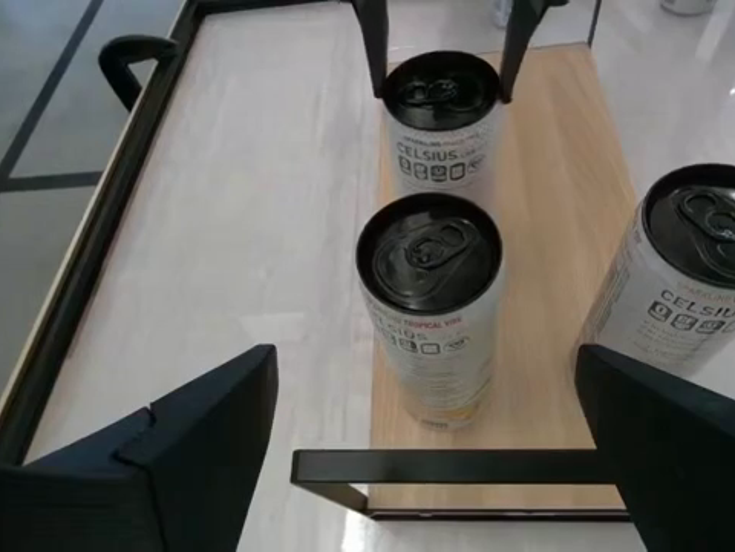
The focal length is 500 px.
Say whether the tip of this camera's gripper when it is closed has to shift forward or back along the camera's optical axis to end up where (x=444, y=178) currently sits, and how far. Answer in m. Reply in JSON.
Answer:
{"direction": "forward", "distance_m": 0.132}

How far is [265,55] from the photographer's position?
23.94 inches

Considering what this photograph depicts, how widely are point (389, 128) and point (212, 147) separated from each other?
356 mm

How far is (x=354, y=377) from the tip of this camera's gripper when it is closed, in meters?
0.259

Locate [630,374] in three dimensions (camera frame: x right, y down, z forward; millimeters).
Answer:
(47, 18, 86)

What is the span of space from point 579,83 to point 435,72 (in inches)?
9.92

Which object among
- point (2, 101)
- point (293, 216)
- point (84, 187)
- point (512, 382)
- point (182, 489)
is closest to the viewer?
point (182, 489)

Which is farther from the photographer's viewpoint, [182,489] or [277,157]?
[277,157]

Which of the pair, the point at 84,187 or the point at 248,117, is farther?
the point at 84,187

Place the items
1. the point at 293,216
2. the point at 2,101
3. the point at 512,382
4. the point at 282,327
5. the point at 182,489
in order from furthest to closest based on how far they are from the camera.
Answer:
the point at 2,101 → the point at 293,216 → the point at 282,327 → the point at 512,382 → the point at 182,489

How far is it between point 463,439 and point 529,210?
17.0 centimetres

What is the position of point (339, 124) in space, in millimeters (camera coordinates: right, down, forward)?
(-29, -156, 515)

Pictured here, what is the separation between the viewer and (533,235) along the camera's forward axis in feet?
1.122

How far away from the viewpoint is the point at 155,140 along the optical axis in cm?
55.8

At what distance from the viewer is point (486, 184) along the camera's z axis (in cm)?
25.9

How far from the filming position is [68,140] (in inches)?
77.43

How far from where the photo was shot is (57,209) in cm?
177.4

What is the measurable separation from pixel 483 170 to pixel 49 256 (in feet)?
5.901

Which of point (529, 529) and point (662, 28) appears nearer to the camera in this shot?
point (529, 529)

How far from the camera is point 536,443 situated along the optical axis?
0.887ft

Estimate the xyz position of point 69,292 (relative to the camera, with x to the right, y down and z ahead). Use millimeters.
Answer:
(-261, 14, 440)

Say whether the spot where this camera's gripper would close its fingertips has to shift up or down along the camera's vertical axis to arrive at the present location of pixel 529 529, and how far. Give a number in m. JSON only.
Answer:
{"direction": "down", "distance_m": 0.132}

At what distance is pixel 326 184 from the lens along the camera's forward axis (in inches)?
18.61

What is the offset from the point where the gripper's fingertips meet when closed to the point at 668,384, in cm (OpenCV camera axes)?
(3.7, -0.2, -2.8)

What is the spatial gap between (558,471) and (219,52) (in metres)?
0.635

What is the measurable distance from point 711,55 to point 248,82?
0.488m

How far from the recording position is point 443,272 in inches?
7.14
